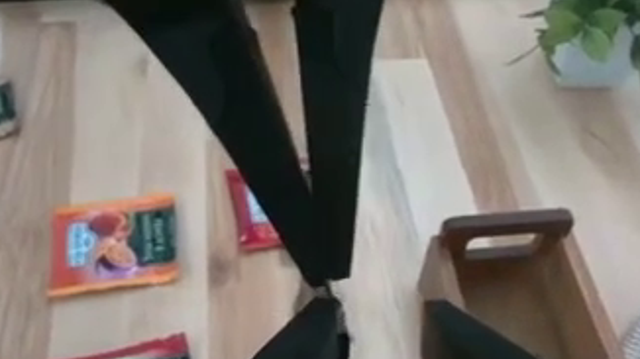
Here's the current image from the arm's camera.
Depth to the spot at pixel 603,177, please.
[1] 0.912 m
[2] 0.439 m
[2]

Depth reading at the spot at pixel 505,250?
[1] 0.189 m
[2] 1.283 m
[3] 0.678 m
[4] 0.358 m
[4]

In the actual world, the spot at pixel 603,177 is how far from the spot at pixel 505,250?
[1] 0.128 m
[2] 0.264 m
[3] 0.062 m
[1]

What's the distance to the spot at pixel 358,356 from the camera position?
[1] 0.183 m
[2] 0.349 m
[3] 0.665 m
[2]

